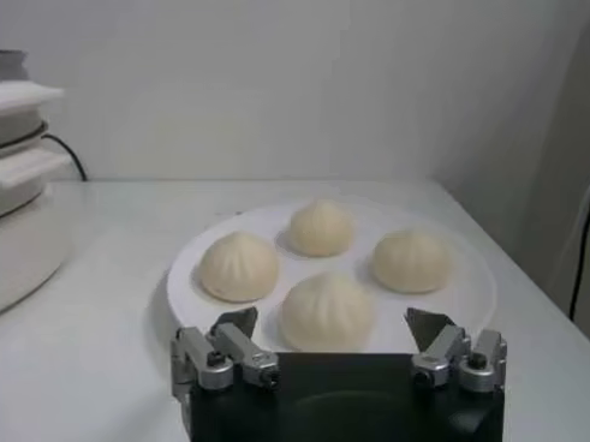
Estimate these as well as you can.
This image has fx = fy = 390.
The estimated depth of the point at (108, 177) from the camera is 70.6cm.
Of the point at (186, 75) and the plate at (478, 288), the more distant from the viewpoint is the point at (186, 75).
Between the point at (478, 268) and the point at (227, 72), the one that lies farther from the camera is the point at (227, 72).
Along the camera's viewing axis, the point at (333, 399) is 13.6cm out.
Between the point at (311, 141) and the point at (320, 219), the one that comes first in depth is the point at (320, 219).
